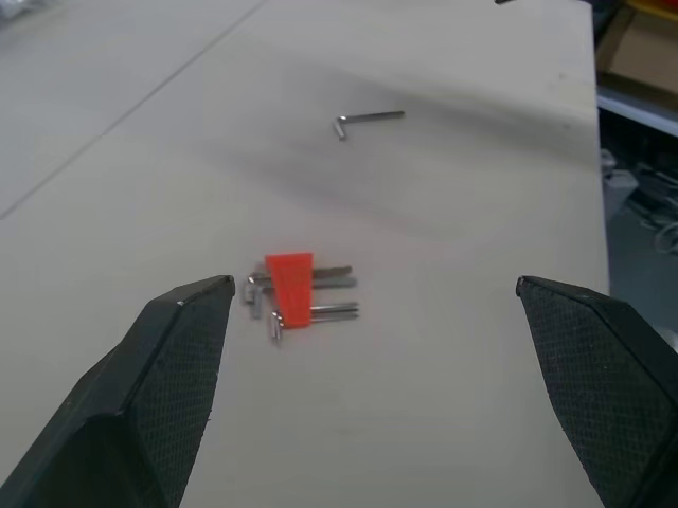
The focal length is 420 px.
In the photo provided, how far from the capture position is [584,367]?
7.7 centimetres

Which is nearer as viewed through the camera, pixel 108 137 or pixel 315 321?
pixel 315 321

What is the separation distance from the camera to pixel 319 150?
327 mm

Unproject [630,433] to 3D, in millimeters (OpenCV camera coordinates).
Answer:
(45, 28, 65)

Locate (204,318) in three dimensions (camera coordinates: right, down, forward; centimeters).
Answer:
(-2.7, 1.2, 8.3)

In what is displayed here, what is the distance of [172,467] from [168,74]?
38.3 cm

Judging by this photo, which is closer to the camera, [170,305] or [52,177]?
[170,305]

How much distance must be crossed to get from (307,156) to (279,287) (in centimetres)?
12.3

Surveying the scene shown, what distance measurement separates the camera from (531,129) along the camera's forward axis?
1.251 feet

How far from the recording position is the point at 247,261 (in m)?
0.26

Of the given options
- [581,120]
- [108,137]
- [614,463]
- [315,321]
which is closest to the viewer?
[614,463]

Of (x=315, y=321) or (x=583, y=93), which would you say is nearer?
(x=315, y=321)

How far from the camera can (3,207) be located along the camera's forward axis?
26.4 centimetres

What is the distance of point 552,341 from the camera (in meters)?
0.09

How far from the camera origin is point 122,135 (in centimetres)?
31.6

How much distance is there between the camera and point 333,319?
24.0 cm

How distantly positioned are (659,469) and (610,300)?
0.094ft

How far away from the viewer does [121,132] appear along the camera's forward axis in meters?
0.32

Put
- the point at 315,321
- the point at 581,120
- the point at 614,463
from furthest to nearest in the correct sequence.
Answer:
the point at 581,120, the point at 315,321, the point at 614,463

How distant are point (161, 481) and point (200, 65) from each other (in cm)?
39.8

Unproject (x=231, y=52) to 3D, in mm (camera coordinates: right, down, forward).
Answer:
(-106, -199, 403)

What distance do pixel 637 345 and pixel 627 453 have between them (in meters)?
0.02

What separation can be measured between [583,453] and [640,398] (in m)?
0.02
